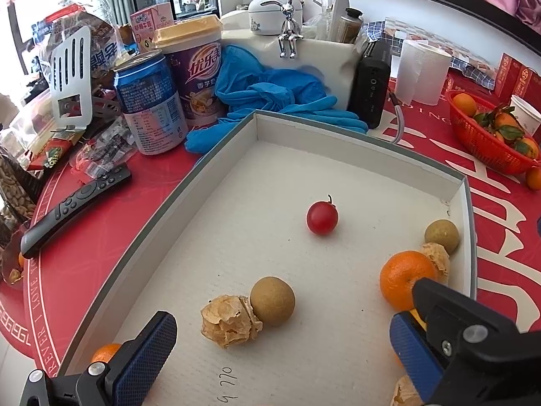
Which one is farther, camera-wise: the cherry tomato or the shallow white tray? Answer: The farther one is the shallow white tray.
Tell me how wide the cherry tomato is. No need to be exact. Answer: I'd put it at 1 in.
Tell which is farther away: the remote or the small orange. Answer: The remote is further away.
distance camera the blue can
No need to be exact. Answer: Somewhere near 8 in.
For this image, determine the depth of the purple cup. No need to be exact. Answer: 8 in from the camera.
